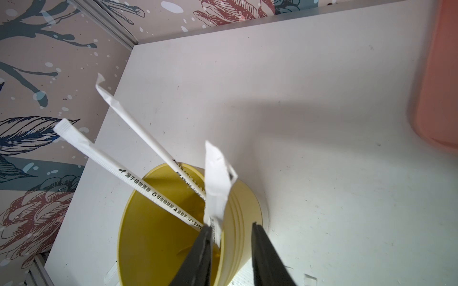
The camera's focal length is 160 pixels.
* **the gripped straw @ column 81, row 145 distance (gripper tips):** 13 cm.
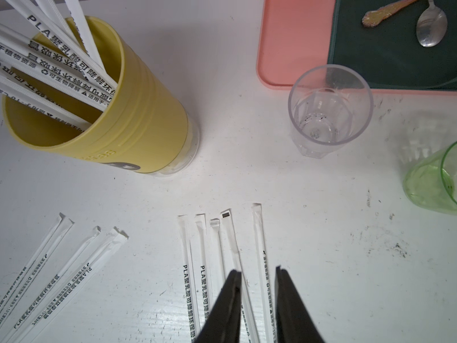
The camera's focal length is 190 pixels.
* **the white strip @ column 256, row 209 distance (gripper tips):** 17 cm.
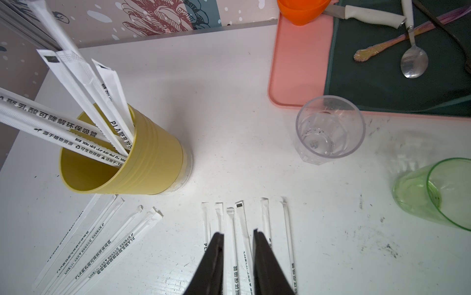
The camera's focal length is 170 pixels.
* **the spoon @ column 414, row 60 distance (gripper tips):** 42 cm.
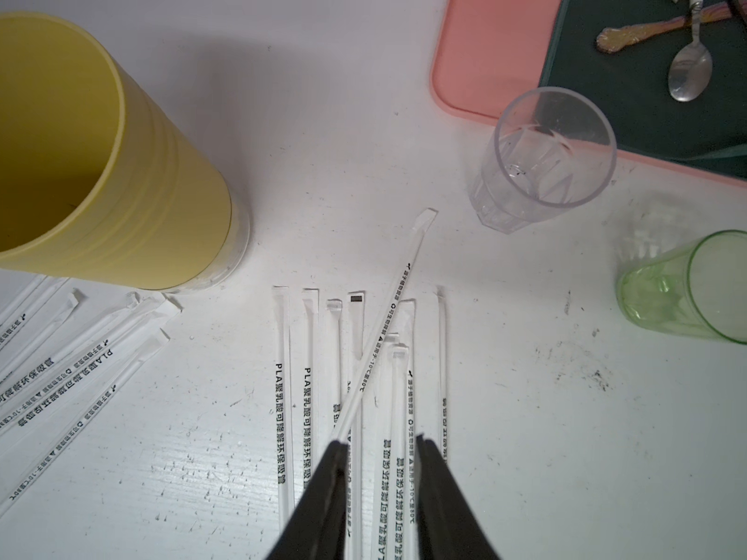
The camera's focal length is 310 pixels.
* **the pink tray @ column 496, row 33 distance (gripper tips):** 39 cm.
